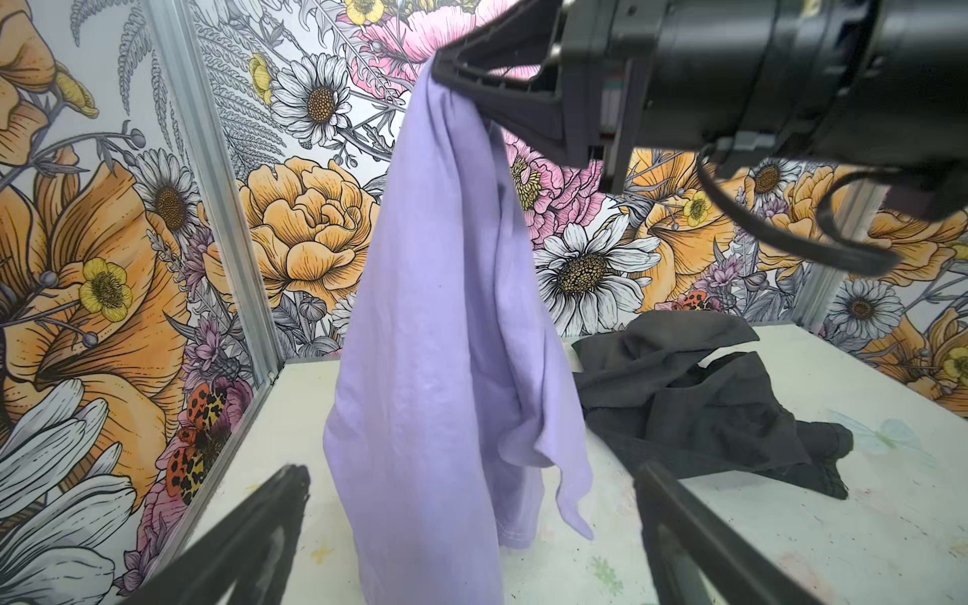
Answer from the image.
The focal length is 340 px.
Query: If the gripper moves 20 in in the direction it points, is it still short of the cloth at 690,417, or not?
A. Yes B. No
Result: B. No
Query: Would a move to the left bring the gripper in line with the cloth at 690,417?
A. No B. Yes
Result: A. No
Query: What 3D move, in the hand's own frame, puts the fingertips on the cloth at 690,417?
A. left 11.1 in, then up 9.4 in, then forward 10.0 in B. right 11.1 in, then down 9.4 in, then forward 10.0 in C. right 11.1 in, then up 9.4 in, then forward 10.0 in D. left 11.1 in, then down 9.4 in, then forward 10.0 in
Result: B. right 11.1 in, then down 9.4 in, then forward 10.0 in
